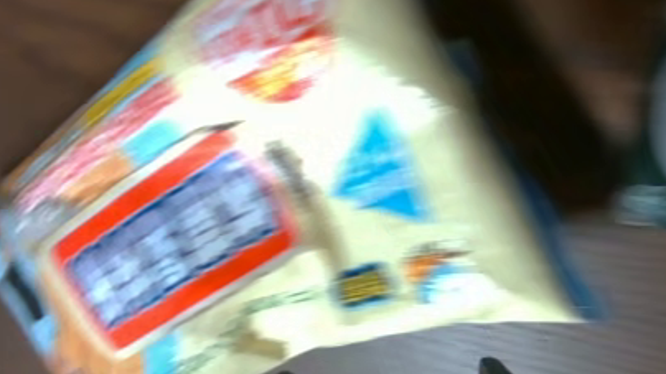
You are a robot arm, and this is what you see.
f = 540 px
Input: Does the gap between the lens and point (223, 259) exceed 9 cm?
Output: Yes.
Input: Does the gap between the lens and point (571, 279) exceed 9 cm?
Output: Yes.
Input: Does the gap between the lens and point (279, 46) exceed 20 cm?
Output: No.
Input: Does the gap between the lens and point (444, 193) exceed 20 cm?
Output: No.
Input: Does the gap between the lens and point (506, 320) exceed 27 cm?
Output: No.
Input: Does the gap between the lens and point (304, 275) exceed 30 cm?
Output: No.
